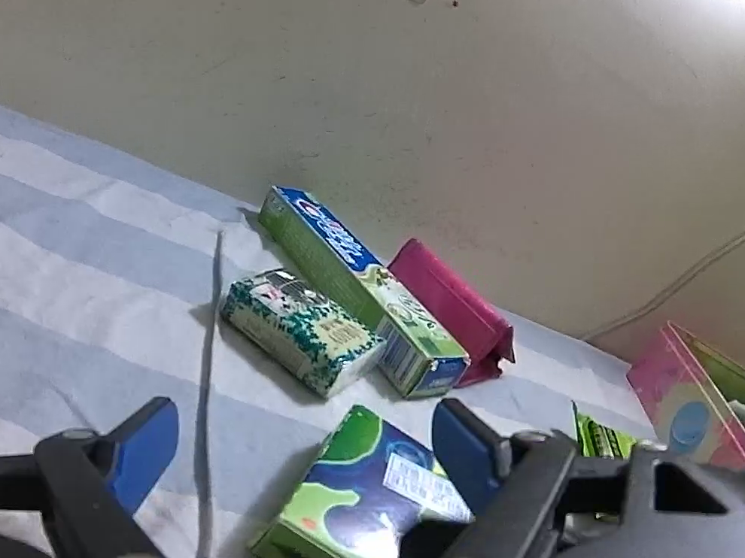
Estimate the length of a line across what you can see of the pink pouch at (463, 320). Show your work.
True size ≈ 11.7 cm
Edge pixels: (415, 238), (497, 377)
Size in the image = √((497 − 415)² + (377 − 238)²) = 161 px
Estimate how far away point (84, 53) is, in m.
0.406
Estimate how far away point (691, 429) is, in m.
0.378
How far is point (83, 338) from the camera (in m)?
0.250
